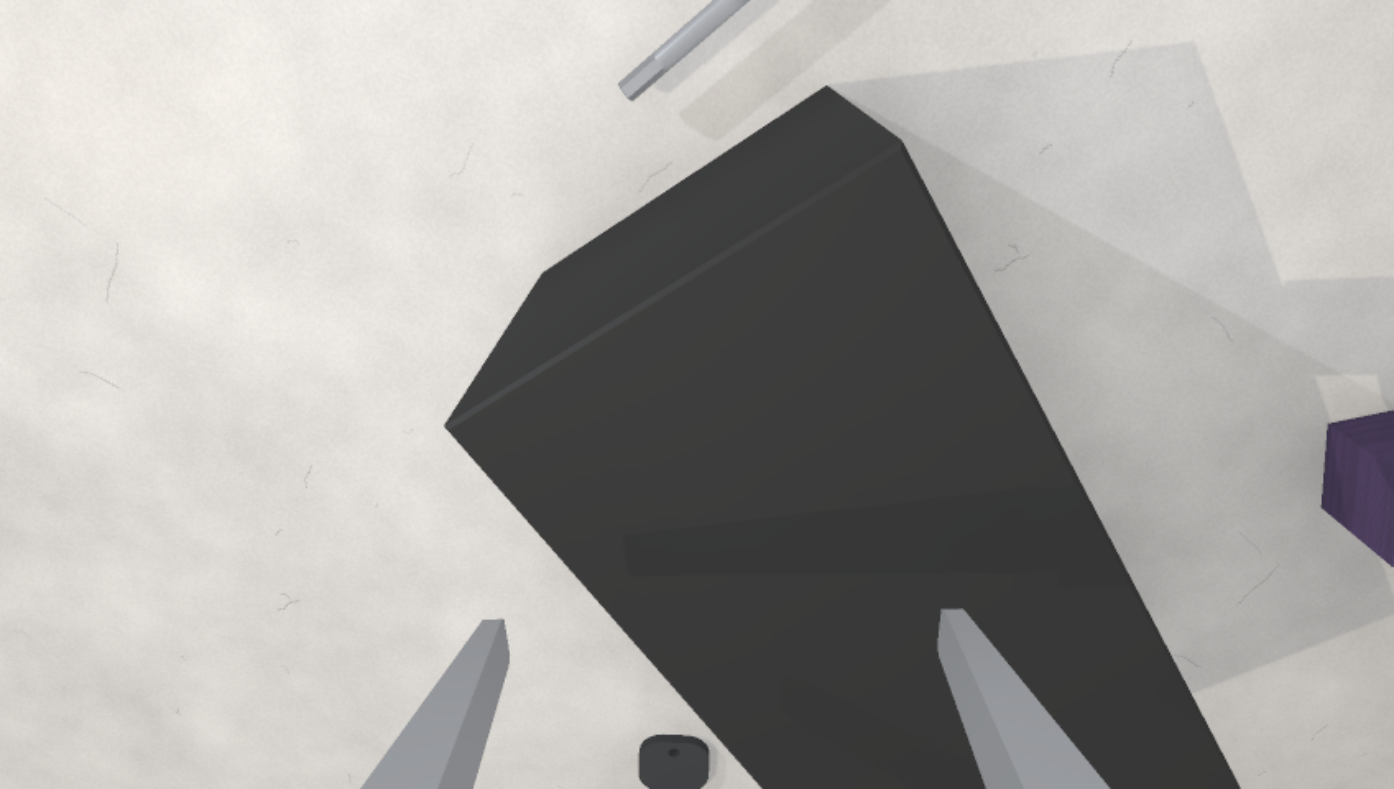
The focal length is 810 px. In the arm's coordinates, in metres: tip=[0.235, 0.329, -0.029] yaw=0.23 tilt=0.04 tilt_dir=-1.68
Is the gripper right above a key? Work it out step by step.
Key: at (673, 763)
Going straight down, the gripper lands at: (721, 554)
Gap right in the picture: about -0.018 m
Gap up in the picture: about -0.149 m
Picture right, in the arm's axes = (cos(yaw), sin(yaw)) = (cos(0.23), sin(0.23)) = (0.974, 0.228)
Picture up, in the arm's axes = (-sin(yaw), cos(yaw)) = (-0.228, 0.974)
Move = gap right * picture right + gap up * picture up = -0.018 * (0.974, 0.228) + (-0.149) * (-0.228, 0.974) = (0.016, -0.149) m
Target = tip + move = (0.235, 0.329) + (0.016, -0.149) = (0.251, 0.180) m
Length of the move = sqrt(0.016^2 + (-0.149)^2) = 0.150 m
Lined up (within 0.02 m)? 0.150 >= 0.02, so no
